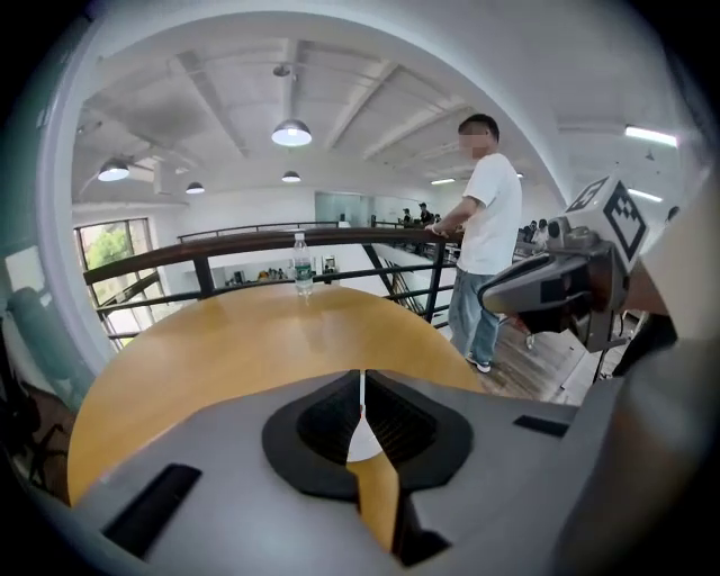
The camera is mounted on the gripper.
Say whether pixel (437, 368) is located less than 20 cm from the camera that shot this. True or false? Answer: false
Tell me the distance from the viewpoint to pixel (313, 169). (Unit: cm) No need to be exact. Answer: about 510 cm
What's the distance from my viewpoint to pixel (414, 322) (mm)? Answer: about 489 mm
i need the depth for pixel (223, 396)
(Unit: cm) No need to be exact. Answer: about 23 cm
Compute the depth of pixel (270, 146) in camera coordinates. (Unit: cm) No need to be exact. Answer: about 402 cm
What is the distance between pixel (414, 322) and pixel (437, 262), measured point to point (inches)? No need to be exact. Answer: about 30 in
